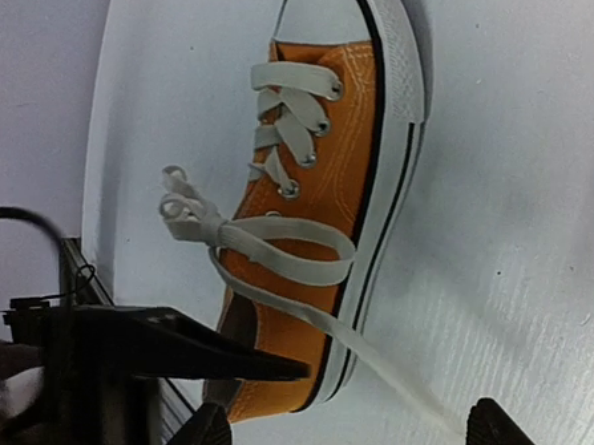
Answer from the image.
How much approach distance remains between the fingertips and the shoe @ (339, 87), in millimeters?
Roughly 139 millimeters.
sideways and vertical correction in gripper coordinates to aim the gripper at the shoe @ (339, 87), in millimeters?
Left: 6 millimeters, then up: 40 millimeters.
